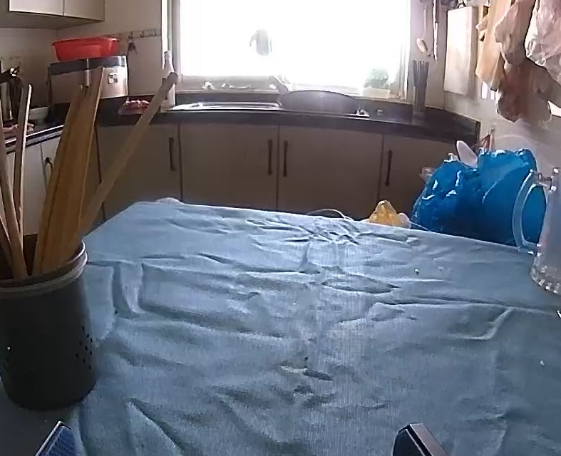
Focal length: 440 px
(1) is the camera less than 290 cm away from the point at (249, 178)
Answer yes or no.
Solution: Yes.
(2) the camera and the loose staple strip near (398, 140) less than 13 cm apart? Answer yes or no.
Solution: No loose staple strip in this image.
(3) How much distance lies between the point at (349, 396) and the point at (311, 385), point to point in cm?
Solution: 2.8 cm.
